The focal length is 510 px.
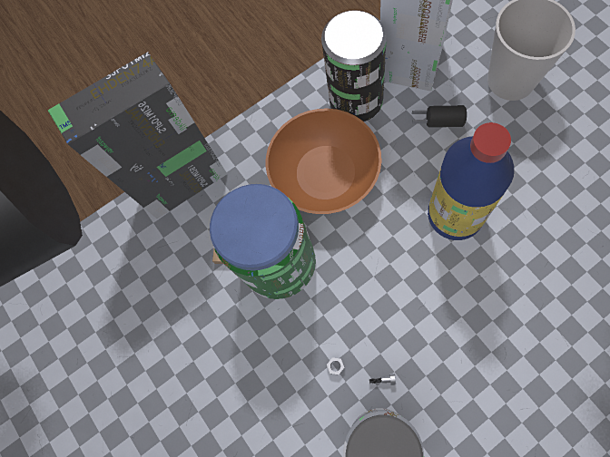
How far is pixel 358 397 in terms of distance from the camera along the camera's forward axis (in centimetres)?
51.7

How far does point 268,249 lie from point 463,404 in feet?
0.847

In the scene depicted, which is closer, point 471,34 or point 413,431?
point 413,431

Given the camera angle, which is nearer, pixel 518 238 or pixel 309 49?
pixel 518 238

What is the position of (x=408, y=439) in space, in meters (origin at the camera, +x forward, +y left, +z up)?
(0.387, -0.080, -0.163)

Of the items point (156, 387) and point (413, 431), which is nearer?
point (413, 431)

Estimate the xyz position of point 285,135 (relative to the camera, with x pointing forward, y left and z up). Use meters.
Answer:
(0.589, 0.022, 0.107)

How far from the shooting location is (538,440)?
483 mm

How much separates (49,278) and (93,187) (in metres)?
0.999

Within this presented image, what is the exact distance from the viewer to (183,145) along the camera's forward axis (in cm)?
51.9

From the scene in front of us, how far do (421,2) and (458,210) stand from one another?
8.12 inches

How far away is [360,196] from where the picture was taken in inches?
21.80

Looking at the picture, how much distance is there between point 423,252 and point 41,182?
39.0 cm

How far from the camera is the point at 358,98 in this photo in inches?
22.05

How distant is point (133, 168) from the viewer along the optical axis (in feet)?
1.653

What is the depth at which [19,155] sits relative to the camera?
10.60 inches

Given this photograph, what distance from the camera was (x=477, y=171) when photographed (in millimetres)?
420
